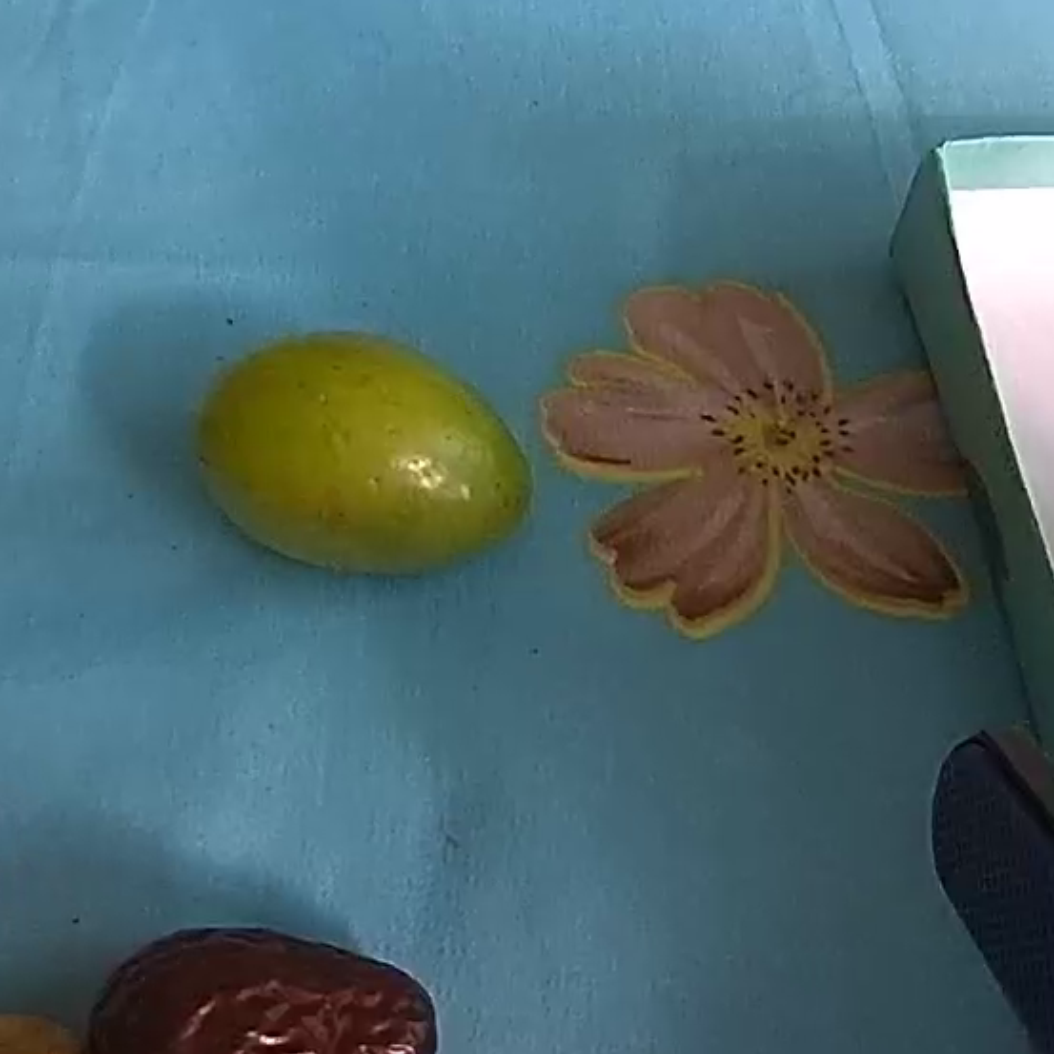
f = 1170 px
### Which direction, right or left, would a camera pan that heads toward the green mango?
left

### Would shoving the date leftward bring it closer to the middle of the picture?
no

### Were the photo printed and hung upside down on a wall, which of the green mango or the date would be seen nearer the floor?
the green mango

